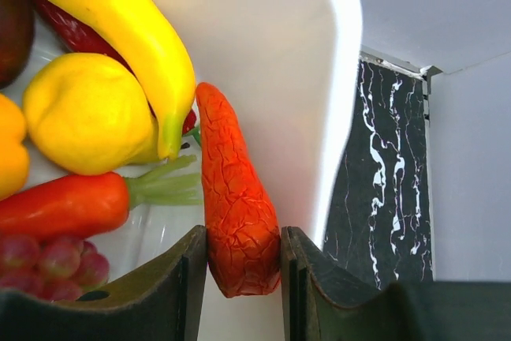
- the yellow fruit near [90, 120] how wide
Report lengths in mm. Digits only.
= 64
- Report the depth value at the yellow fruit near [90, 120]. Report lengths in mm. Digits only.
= 181
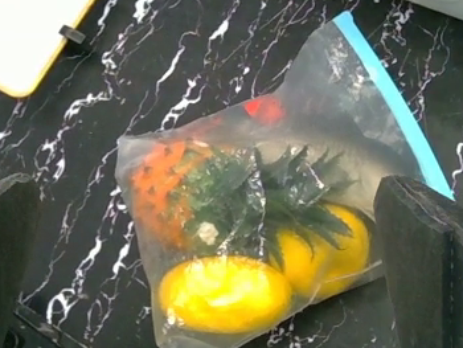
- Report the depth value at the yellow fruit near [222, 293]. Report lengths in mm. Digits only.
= 393
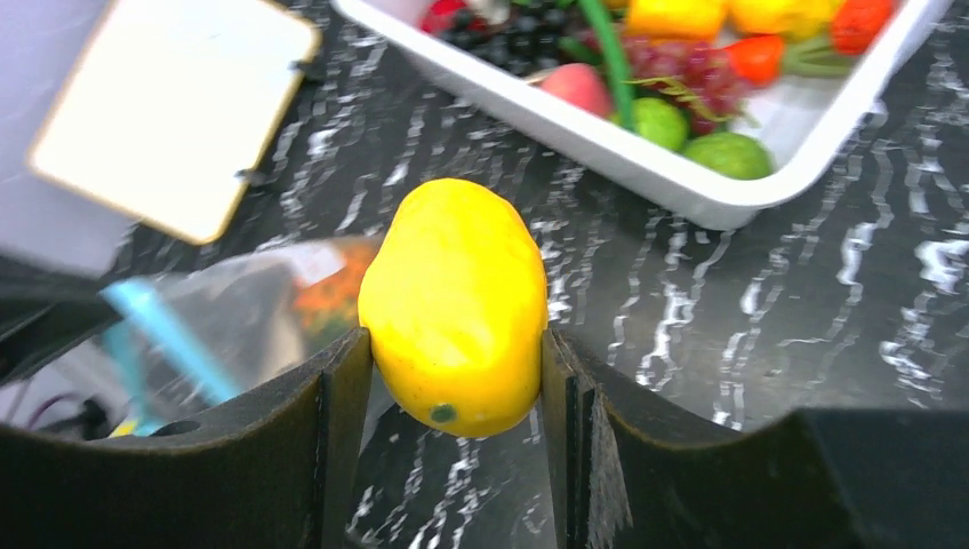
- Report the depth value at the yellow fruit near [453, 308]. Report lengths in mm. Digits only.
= 134
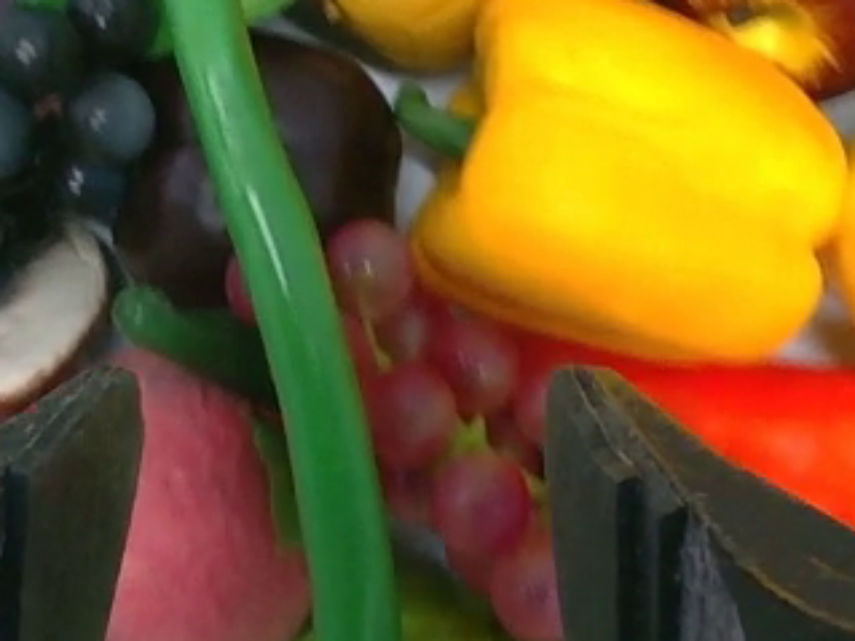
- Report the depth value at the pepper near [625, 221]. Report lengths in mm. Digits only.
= 216
